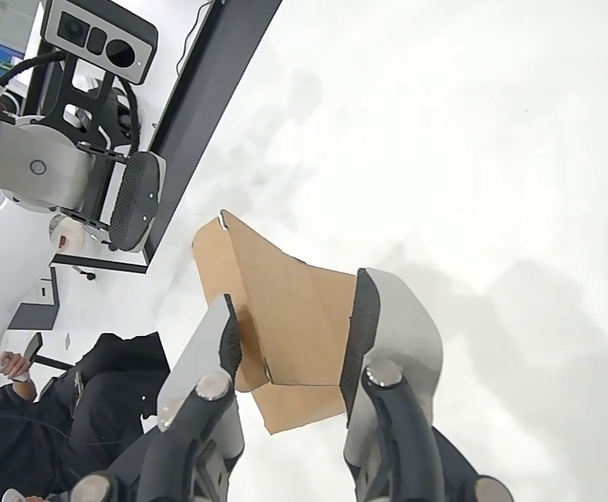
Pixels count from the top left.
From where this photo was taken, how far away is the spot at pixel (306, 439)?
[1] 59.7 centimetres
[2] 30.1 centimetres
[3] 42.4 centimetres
2
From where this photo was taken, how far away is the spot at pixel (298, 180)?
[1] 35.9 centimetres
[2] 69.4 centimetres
1
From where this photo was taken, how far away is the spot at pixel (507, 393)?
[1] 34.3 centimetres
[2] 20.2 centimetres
2
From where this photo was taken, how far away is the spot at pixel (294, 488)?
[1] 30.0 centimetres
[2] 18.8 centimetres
1
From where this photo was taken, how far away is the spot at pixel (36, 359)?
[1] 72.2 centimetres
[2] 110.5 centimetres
2
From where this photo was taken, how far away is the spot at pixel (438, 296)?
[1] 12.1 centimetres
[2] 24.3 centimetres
2
